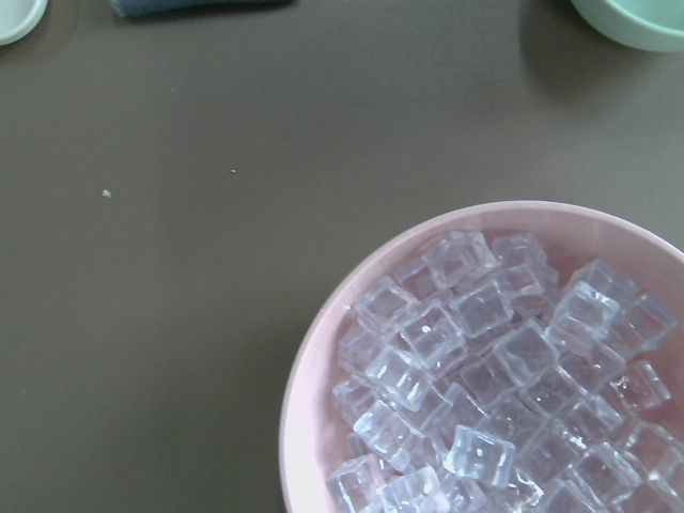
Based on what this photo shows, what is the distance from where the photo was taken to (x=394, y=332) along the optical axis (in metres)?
0.24

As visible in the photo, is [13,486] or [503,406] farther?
[13,486]

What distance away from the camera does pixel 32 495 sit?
0.31 metres

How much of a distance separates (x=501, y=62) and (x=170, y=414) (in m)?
0.30

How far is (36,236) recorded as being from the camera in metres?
0.32

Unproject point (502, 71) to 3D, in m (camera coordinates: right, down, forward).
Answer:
(0.099, -0.114, 0.306)

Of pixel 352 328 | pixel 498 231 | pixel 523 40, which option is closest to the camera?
pixel 498 231

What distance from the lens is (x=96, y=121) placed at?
0.32 metres

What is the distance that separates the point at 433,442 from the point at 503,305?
0.08 meters

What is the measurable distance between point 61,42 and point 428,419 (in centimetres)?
33.1

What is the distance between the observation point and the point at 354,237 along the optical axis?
305 mm

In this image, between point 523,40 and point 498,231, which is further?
point 523,40

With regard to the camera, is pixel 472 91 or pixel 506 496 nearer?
pixel 506 496

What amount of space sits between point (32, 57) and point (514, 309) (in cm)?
34.2

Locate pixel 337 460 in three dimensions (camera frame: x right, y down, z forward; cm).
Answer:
(-0.3, 10.4, 25.0)

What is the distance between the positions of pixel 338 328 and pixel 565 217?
0.11 meters

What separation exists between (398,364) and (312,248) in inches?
3.86

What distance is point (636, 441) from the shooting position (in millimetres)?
237

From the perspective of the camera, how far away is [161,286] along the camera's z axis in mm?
311

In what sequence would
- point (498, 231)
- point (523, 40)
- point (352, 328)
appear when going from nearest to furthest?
point (498, 231) → point (352, 328) → point (523, 40)

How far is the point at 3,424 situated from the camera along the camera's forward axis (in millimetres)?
312

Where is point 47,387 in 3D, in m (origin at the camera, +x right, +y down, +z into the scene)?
(-0.187, 0.084, 0.312)

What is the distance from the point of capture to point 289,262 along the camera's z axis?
30.7 cm
